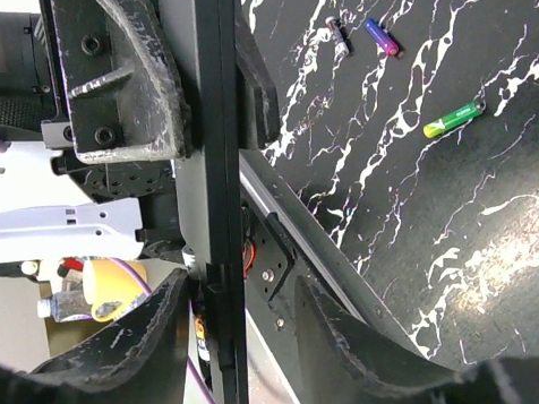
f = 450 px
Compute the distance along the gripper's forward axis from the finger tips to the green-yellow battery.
18.5 cm along the approach axis.

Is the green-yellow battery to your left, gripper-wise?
Nope

